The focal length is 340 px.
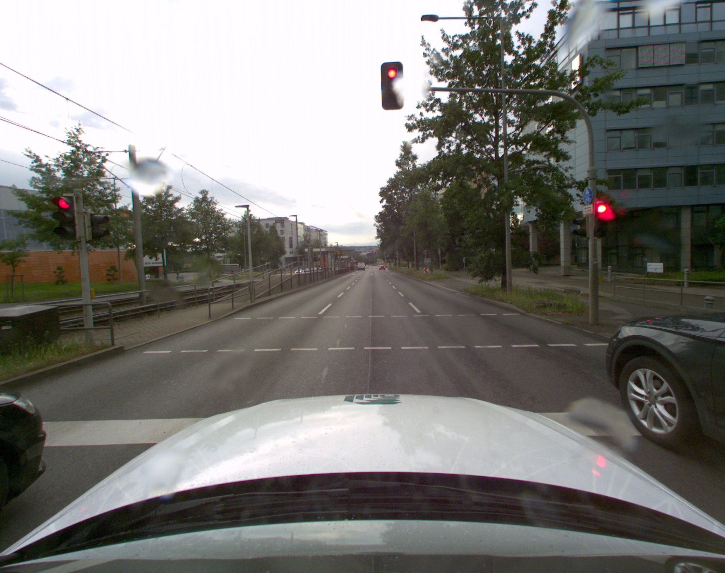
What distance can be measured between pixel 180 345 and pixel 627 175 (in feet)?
132

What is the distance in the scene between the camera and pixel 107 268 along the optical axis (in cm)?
4654

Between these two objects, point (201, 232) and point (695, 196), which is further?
point (201, 232)

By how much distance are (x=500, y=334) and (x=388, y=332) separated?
8.15ft

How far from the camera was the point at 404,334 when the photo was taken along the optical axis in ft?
25.0

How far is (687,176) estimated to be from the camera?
2794cm

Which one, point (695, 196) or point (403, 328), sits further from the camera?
point (695, 196)

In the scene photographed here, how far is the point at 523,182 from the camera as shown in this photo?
12.6 m

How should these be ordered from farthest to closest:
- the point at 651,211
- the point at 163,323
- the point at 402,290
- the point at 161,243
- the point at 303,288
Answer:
the point at 161,243 > the point at 651,211 > the point at 303,288 > the point at 402,290 > the point at 163,323

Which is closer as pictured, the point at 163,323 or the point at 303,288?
the point at 163,323

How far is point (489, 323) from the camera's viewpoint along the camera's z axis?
29.3 ft

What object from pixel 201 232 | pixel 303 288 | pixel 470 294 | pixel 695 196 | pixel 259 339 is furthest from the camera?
pixel 201 232

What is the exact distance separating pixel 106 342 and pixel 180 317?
3482mm

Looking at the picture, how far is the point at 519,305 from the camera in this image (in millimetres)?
11440

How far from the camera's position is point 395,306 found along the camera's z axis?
13.1 m

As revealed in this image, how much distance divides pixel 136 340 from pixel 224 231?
49054 mm

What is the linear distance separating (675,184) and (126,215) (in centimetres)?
4875

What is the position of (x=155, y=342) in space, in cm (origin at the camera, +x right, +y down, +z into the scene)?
(-444, 118, 744)

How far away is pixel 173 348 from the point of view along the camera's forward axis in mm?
6831

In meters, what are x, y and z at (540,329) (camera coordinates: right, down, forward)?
(4.15, 1.00, 7.96)

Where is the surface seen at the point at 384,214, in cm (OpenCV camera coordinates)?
(291, -946, 4417)

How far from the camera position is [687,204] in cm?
2845

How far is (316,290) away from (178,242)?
27.2 meters
